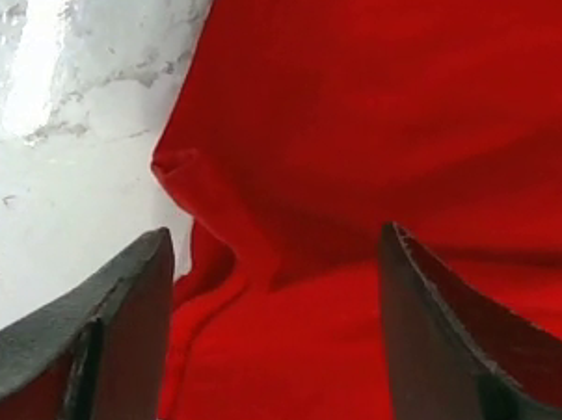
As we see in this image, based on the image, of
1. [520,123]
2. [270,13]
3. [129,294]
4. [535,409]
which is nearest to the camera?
[535,409]

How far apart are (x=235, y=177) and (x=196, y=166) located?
0.049 ft

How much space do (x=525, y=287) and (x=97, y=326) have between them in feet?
0.518

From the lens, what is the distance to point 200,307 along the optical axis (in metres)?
0.218

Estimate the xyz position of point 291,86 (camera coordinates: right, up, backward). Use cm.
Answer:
(0.3, 3.3, -19.1)

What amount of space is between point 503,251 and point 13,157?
5.69 inches

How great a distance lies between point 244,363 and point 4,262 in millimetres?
80

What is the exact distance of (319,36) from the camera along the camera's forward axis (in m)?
0.182

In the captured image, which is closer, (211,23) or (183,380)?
(211,23)

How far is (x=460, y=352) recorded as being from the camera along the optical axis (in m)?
0.087

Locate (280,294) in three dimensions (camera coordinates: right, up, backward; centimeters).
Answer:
(0.0, -2.4, -21.4)

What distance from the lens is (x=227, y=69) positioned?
18.7 centimetres

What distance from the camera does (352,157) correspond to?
0.203 m

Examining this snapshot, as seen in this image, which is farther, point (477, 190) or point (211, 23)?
point (477, 190)

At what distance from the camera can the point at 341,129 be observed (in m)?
0.199

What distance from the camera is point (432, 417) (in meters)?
0.099

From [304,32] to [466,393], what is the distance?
0.397 ft

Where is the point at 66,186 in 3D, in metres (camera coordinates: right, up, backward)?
(-0.061, 0.007, -0.206)

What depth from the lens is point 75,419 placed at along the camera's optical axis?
84 millimetres

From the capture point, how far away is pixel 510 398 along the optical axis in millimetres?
69

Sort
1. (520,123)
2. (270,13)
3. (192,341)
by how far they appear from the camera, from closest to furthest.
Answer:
(270,13) < (520,123) < (192,341)

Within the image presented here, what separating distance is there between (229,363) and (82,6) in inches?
4.63

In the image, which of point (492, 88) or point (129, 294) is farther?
point (492, 88)
